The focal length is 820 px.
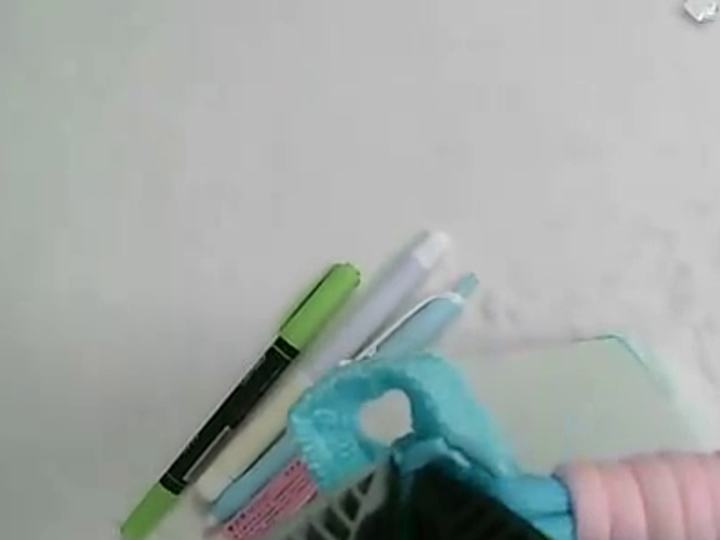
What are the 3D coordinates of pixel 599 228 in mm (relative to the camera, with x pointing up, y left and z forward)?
(16, -92, 310)

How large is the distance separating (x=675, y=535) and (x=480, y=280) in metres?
0.20

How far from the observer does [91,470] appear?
1.085ft

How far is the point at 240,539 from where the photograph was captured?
0.31 meters

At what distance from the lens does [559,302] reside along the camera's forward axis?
0.31 m

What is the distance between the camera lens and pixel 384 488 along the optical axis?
119mm

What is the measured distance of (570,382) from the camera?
0.30 meters

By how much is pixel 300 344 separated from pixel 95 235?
4.15 inches

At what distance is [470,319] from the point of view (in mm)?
315

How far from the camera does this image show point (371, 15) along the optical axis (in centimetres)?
35.1

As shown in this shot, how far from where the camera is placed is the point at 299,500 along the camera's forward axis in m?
0.30

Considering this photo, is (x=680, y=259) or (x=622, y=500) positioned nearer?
(x=622, y=500)

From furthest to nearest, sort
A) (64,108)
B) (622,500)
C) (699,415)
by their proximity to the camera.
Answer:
(64,108)
(699,415)
(622,500)

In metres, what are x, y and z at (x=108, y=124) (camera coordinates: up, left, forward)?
(0.062, 0.106, 0.370)

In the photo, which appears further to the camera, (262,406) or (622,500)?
(262,406)

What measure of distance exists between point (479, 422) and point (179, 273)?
233 mm

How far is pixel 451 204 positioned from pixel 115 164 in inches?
5.73

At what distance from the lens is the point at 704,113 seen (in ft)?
1.02

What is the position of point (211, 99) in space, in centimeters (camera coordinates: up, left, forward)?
(7.2, 6.2, 36.0)

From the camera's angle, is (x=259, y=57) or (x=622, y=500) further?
(x=259, y=57)

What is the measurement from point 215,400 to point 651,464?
0.744 ft

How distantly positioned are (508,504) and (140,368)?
243 mm

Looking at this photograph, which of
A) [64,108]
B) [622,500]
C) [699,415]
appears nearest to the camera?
[622,500]
